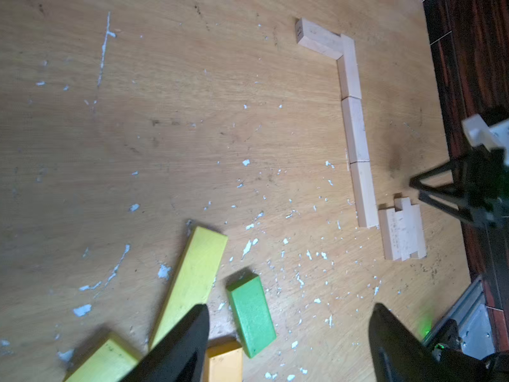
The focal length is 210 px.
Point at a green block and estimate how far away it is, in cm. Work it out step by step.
Position in the image: (246, 292)
Edges: (241, 279), (262, 349)
Span in pixels = √((262 − 241)² + (349 − 279)²) = 73 px
Actual span ≈ 6.4 cm
Depth = focal length × actual span ÷ span in pixels = 210 × 6.4 ÷ 73 = 18.4 cm
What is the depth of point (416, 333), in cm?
37.2
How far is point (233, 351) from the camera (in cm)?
18.3
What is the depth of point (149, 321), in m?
0.16
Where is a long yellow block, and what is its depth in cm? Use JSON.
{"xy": [115, 358], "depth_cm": 14.1}
